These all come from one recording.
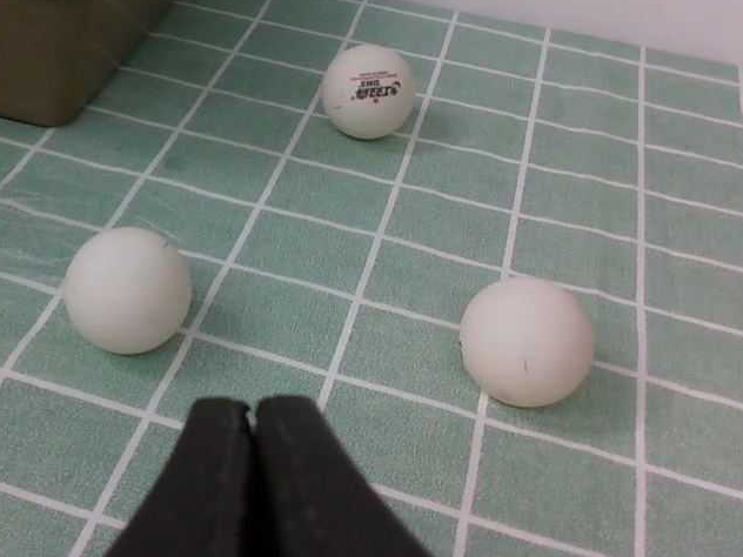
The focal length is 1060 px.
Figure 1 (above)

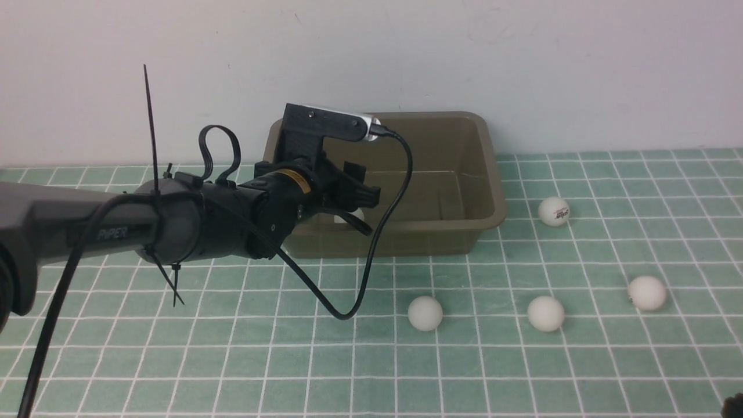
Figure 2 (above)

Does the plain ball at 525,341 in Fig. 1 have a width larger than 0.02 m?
Yes
